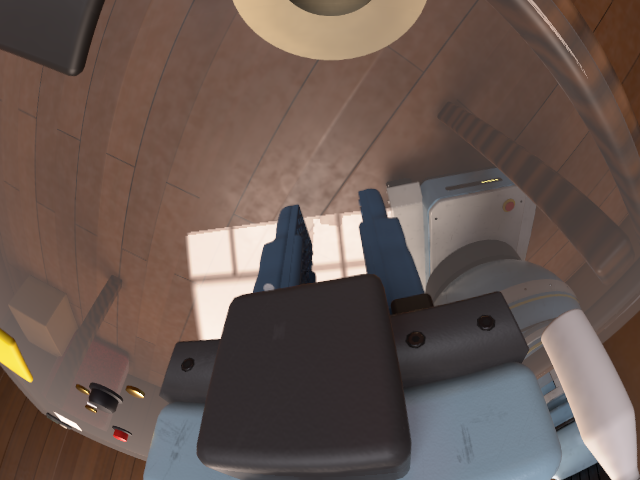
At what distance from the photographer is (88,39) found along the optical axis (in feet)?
0.288

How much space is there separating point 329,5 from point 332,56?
3.1cm

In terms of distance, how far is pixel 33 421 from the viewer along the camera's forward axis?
1191 mm

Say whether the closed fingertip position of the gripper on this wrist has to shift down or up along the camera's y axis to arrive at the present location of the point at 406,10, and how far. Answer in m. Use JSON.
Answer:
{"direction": "up", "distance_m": 0.066}

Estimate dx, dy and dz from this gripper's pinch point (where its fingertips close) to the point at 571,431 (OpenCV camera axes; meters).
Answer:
(0.440, 0.351, 0.167)

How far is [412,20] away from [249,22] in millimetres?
55

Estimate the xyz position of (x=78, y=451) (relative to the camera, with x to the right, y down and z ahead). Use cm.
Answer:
(-174.2, 152.5, 128.6)

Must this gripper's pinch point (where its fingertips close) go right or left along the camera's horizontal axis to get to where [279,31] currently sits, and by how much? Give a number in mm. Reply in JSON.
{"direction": "left", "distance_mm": 21}

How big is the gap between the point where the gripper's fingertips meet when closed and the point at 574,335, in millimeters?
245

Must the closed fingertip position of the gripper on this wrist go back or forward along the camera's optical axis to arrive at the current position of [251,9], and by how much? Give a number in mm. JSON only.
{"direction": "back", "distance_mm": 80}

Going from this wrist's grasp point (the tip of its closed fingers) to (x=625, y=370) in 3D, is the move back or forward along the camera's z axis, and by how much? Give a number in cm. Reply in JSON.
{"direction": "forward", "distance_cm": 63.0}

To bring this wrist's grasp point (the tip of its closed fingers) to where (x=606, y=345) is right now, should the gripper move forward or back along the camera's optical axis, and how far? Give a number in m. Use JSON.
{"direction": "forward", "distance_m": 0.785}

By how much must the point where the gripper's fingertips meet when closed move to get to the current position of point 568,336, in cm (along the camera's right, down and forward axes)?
(21.8, 9.8, 4.1)

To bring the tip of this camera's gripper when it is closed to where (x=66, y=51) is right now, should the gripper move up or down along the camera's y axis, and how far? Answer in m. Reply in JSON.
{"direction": "up", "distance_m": 0.077}

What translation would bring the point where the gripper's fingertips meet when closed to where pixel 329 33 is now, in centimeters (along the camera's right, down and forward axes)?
(-0.4, -5.8, -7.3)

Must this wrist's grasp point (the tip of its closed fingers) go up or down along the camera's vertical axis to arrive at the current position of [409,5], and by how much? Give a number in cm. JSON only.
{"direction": "up", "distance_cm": 6.8}

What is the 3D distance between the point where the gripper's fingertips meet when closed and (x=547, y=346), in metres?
0.249

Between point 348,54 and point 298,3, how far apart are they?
36 millimetres

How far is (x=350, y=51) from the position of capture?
3.46 inches

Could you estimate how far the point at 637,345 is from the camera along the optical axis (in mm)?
780
